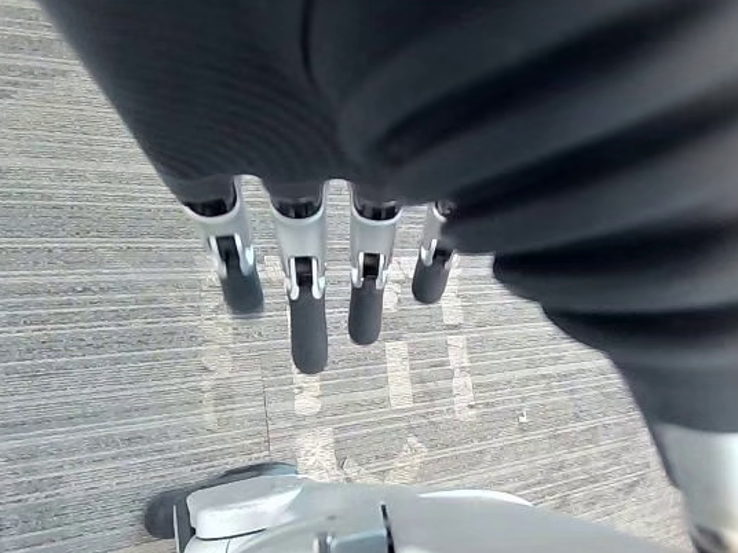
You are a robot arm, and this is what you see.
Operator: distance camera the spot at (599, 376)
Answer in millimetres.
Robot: I'd say 847 millimetres.
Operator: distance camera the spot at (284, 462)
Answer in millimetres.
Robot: I'd say 572 millimetres.
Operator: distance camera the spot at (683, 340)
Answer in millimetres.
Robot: I'd say 62 millimetres.
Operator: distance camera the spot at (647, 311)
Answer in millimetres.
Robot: I'd say 63 millimetres.
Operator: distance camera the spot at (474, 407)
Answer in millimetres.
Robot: I'd say 690 millimetres.
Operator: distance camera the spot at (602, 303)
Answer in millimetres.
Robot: I'd say 65 millimetres.
